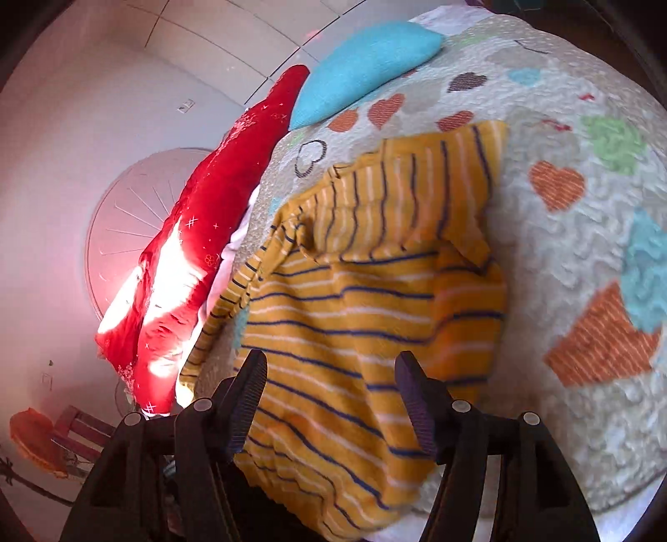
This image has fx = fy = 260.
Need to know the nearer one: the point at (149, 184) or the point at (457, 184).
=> point at (457, 184)
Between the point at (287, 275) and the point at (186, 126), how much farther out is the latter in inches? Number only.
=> 43.6
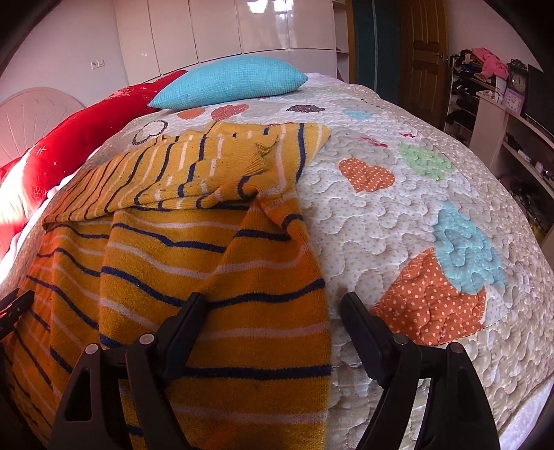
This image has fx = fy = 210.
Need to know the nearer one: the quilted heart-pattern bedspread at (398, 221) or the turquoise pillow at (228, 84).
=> quilted heart-pattern bedspread
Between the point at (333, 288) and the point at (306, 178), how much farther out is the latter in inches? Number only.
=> 2.9
